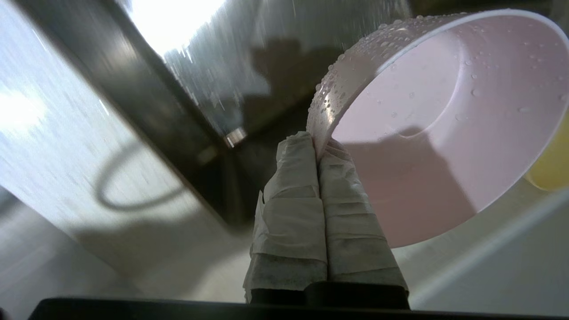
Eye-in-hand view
camera to the point at (235, 297) distance pls
A) 202 mm
B) 319 mm
B
